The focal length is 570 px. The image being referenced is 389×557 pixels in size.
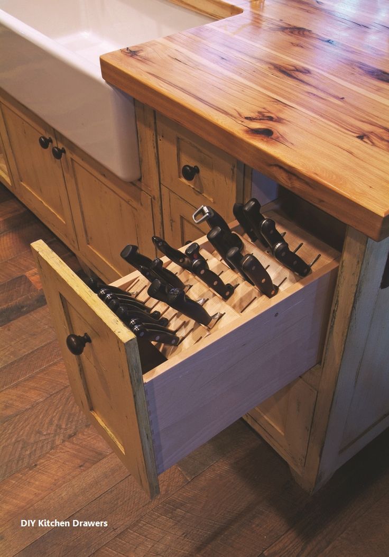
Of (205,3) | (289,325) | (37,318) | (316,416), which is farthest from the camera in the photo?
(37,318)

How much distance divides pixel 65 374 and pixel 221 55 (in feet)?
3.04

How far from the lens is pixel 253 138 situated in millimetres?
863

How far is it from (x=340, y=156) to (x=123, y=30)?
117 cm

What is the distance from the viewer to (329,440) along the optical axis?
3.78ft

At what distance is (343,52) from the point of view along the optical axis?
1076 mm

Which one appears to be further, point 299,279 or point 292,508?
point 292,508

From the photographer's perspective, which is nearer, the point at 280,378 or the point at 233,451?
the point at 280,378

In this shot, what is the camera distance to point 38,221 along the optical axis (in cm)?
212

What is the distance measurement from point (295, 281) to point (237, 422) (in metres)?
0.67

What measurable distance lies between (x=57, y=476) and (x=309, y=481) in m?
0.58

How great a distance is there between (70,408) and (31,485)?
0.22 meters

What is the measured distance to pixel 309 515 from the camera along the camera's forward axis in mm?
1260

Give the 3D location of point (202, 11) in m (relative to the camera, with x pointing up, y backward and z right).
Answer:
(0.66, -1.41, 0.02)

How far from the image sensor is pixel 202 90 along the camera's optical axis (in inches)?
38.9

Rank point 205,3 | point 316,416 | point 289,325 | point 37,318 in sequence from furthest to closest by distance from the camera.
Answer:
point 37,318 → point 205,3 → point 316,416 → point 289,325

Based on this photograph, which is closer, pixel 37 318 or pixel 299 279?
pixel 299 279

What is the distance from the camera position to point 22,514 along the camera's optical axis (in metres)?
1.27

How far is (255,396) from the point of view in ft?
3.11

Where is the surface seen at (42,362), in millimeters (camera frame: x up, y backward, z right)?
(-236, -1603, -429)

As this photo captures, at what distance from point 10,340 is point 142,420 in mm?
1011

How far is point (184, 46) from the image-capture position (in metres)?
1.14

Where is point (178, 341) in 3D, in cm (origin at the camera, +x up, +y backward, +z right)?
(-9, -85, -2)
